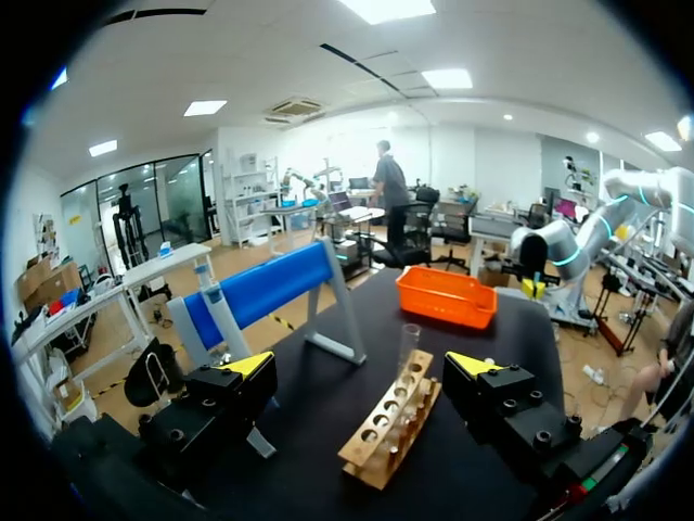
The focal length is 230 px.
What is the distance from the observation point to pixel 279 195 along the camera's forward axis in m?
4.723

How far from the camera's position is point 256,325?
1.851 meters

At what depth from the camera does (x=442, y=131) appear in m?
4.251

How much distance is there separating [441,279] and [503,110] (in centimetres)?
400.9

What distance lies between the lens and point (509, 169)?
12.534ft

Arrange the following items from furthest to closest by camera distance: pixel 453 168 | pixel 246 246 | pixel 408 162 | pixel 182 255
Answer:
pixel 408 162 > pixel 453 168 > pixel 246 246 > pixel 182 255

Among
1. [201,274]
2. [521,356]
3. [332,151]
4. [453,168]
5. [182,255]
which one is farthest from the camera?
[332,151]

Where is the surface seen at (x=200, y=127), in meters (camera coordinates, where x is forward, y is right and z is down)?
(2.988, -3.061, -2.787)

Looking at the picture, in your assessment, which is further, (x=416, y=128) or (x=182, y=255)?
(x=416, y=128)

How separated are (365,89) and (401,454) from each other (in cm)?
398.5

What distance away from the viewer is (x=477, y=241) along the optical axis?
1722mm

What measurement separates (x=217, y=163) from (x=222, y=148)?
334mm

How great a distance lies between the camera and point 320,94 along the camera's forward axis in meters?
2.858

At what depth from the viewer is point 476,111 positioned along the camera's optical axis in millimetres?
2993

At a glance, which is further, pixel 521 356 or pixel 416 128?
pixel 416 128

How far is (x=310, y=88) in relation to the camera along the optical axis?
8.371 ft

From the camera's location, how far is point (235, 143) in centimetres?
373.9

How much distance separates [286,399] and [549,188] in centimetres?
562.1

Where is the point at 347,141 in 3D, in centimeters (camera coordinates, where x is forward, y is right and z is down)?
(551.6, -30.1, -351.7)

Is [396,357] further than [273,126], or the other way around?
[273,126]

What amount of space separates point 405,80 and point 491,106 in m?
1.577

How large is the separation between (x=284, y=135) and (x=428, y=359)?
18.916 feet

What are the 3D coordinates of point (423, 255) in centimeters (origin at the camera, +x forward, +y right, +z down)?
(190.0, 54.8, -13.8)
